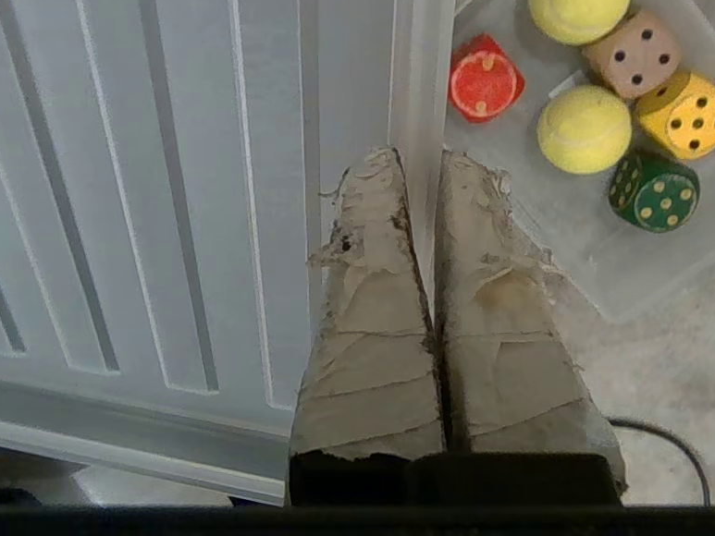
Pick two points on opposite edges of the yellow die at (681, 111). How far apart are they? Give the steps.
Physical span: about 5.9 cm
Endpoints: (664, 84), (709, 152)
Span in pixels = sqrt((709 - 664)^2 + (152 - 84)^2) = 82 px
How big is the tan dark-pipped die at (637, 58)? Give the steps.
Physical span: about 5.0 cm
Endpoints: (617, 28), (656, 86)
Span in pixels = sqrt((656 - 617)^2 + (86 - 28)^2) = 70 px
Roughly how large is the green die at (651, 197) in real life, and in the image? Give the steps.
Physical span: about 5.6 cm
Endpoints: (638, 228), (669, 158)
Span in pixels = sqrt((669 - 638)^2 + (228 - 158)^2) = 77 px
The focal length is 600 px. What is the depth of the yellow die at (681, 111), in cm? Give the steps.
Distance = focal length * physical span / span in pixels = 600 * 5.9 / 82 = 43.2 cm
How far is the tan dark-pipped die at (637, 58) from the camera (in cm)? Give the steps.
Distance = focal length * physical span / span in pixels = 600 * 5.0 / 70 = 42.9 cm
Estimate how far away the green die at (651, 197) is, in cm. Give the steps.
Distance = focal length * physical span / span in pixels = 600 * 5.6 / 77 = 43.6 cm
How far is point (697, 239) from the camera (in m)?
0.451
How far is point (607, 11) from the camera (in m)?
0.390
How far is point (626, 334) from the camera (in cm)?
54.9
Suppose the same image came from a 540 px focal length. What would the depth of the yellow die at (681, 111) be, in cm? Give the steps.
Distance = focal length * physical span / span in pixels = 540 * 5.9 / 82 = 38.9 cm
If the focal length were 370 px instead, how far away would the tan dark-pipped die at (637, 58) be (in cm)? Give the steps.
Distance = focal length * physical span / span in pixels = 370 * 5.0 / 70 = 26.4 cm
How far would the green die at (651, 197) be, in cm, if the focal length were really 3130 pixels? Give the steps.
Distance = focal length * physical span / span in pixels = 3130 * 5.6 / 77 = 227.6 cm
